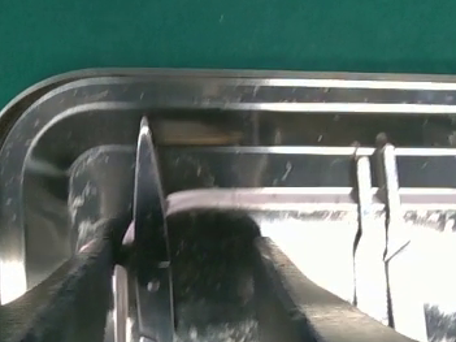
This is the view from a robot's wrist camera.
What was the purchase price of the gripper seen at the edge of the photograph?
The purchase price of the gripper cannot be determined from the photograph.
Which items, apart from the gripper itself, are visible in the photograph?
The photograph shows a shiny metal tray, slim silver instruments and a green surface.
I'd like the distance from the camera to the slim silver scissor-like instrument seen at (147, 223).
Approximately 14.3cm
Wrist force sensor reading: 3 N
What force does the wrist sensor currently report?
The wrist sensor reports a force of 3 N.
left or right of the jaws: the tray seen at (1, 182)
Left
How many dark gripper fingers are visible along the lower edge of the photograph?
Two gripper fingers
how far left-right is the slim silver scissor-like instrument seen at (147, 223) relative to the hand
Left by 1.0cm
